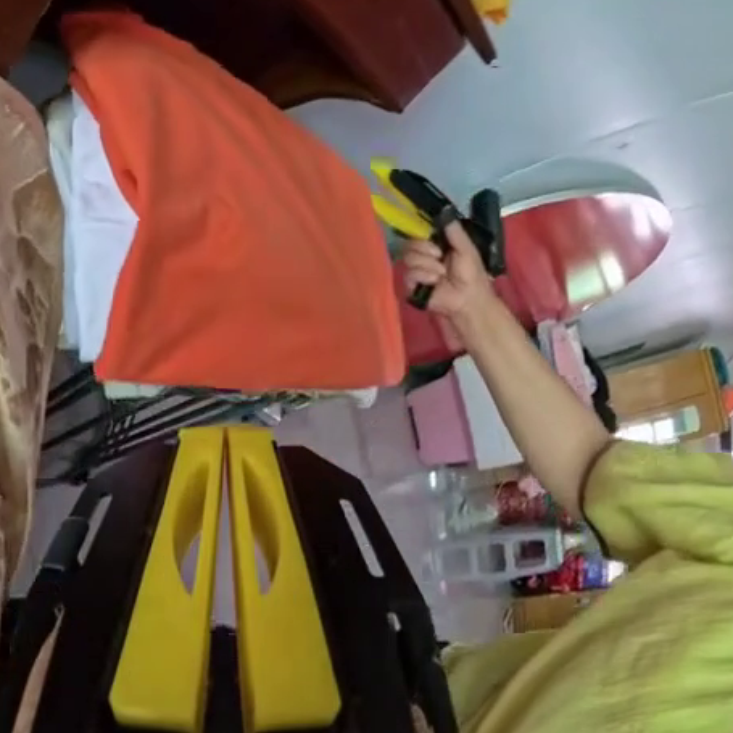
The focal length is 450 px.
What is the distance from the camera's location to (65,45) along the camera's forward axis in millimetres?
270

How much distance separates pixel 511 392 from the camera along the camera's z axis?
0.59 metres

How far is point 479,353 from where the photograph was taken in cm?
59.4

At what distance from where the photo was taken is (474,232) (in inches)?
22.83
